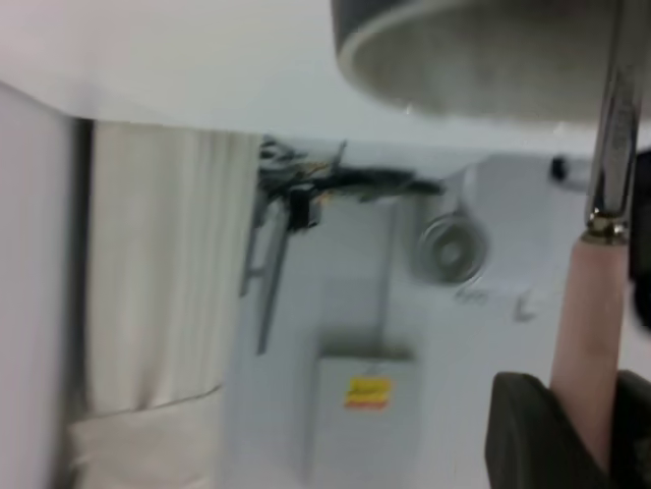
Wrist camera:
**Please tell me the depth of the pink spoon at (x=590, y=326) as seen from the camera. Answer in a sentence.**
The camera is 0.11 m from the pink spoon at (x=590, y=326).

**Please tell me the depth of point (x=287, y=410) as seen from the camera. Answer in a sentence.**
The camera is 3.08 m from point (x=287, y=410).

**Please tell me the depth of point (x=115, y=390) as seen from the camera. Answer in a sentence.**
The camera is 0.71 m from point (x=115, y=390).

